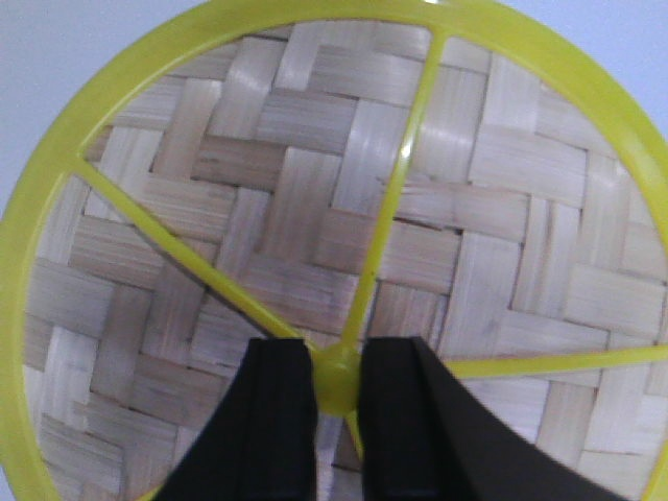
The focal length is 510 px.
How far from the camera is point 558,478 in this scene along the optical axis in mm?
68

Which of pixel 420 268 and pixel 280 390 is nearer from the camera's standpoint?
pixel 280 390

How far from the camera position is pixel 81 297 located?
13.9 cm

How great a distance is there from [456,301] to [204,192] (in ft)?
0.236

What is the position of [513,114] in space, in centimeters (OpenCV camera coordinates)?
(4.9, -3.4, 14.0)

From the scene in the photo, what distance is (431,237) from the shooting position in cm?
13.1

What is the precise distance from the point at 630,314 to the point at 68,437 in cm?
15.0

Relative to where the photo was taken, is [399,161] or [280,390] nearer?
[280,390]

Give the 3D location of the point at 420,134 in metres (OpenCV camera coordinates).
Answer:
(0.024, -0.027, 0.135)

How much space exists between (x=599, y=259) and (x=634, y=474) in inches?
2.10

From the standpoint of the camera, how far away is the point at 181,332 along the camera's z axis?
13.3 centimetres

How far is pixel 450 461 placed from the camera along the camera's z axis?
76mm

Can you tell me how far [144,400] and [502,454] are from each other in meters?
0.093

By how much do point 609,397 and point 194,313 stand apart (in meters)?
0.106

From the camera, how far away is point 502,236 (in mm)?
131

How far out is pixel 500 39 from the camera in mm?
144

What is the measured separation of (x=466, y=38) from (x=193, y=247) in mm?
94

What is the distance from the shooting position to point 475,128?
0.137m

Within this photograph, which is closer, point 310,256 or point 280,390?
point 280,390

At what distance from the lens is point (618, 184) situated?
0.452ft

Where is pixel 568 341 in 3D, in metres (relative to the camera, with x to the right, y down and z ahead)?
(0.059, 0.026, 0.129)
